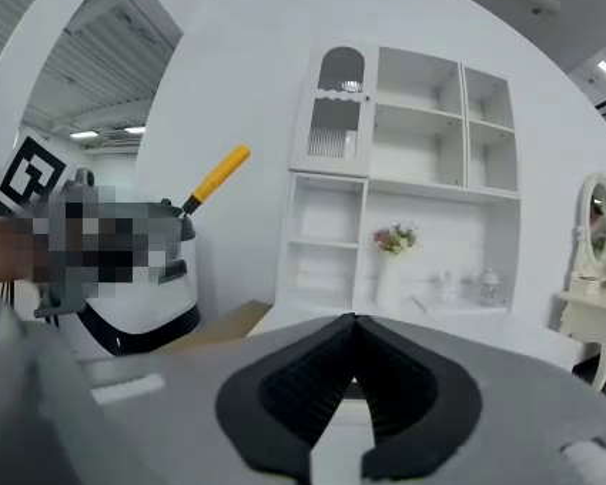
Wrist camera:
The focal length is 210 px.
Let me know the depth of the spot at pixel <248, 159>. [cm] 104.3
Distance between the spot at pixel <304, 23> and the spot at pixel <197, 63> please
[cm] 72.3
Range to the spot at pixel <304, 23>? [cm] 93.7
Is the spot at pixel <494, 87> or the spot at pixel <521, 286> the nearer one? spot at pixel <494, 87>
